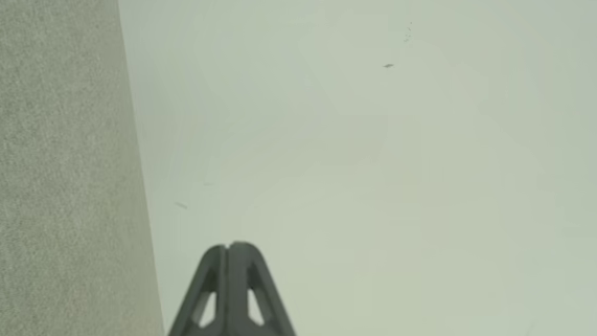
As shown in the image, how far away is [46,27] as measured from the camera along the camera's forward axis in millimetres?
280

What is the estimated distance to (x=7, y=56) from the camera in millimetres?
230

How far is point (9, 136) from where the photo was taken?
0.740 feet

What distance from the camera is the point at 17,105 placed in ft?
0.77

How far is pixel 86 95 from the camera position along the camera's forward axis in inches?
13.23

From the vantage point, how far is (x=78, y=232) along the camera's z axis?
30.2 cm

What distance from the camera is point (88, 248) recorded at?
12.34 inches
